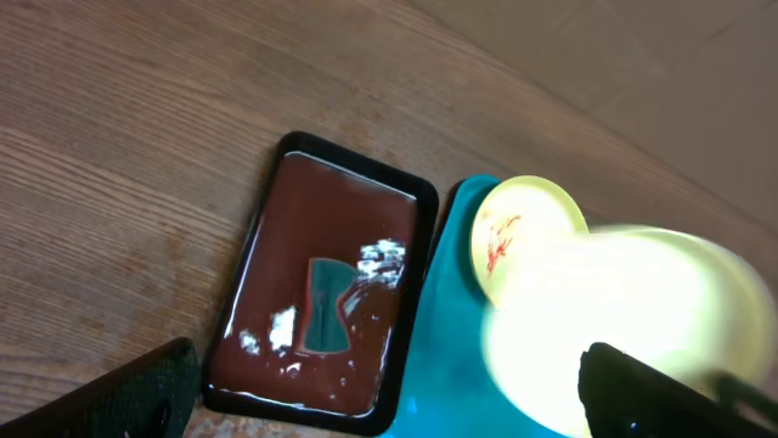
[INFO] lateral correction for the teal sponge at (326, 319): left
[INFO] distance camera to the teal sponge at (326, 319) (meters): 0.41
